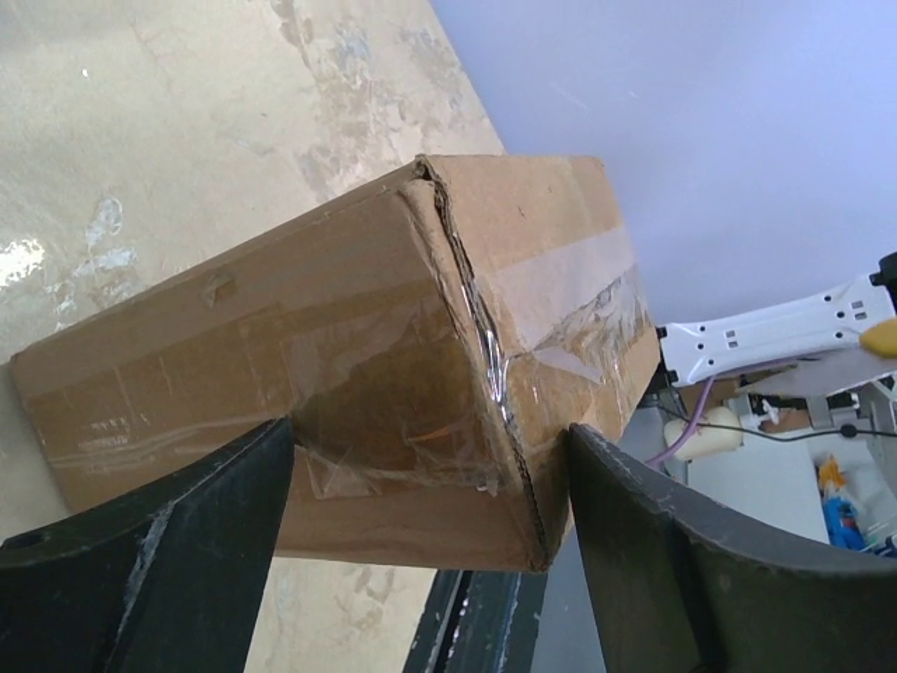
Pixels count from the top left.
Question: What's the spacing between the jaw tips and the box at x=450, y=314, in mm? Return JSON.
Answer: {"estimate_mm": 50}

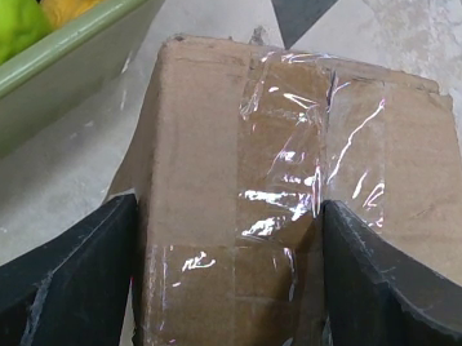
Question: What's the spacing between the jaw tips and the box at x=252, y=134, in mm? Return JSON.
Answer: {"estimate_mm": 25}

